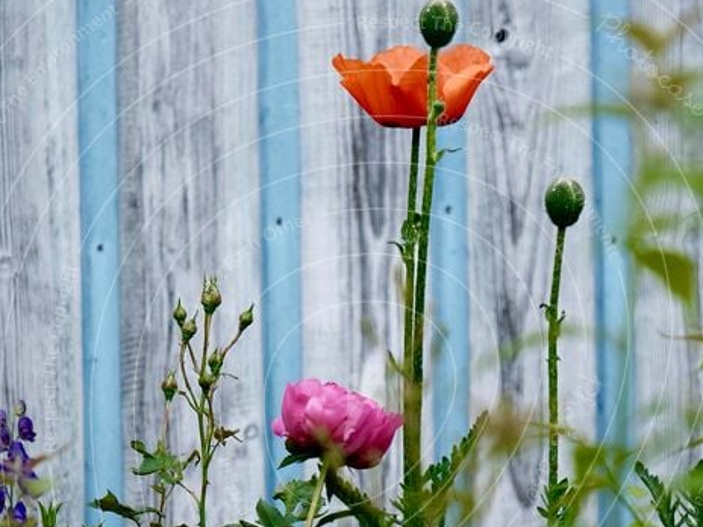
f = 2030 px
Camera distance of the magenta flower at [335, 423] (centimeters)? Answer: 143.5 cm
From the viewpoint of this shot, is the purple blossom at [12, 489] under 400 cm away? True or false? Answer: True
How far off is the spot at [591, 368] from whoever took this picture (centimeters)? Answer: 227.3 cm
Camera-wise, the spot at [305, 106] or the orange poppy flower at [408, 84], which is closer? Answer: The orange poppy flower at [408, 84]
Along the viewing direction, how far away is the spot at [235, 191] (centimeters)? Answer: 230.3 cm
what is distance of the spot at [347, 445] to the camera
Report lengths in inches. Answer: 56.7 in
